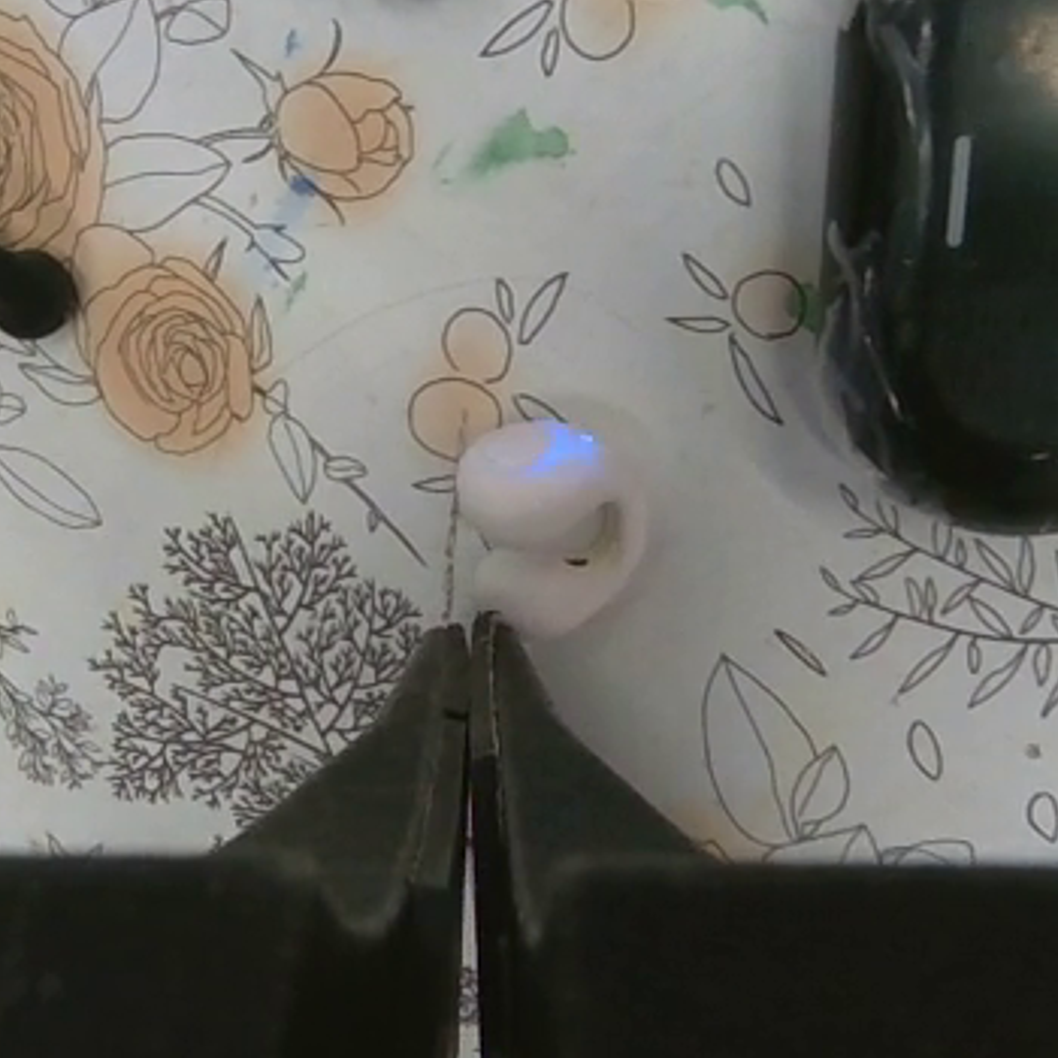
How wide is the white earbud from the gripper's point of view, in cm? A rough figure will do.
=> 2 centimeters or so.
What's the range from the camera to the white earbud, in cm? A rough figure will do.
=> That's 14 centimeters.
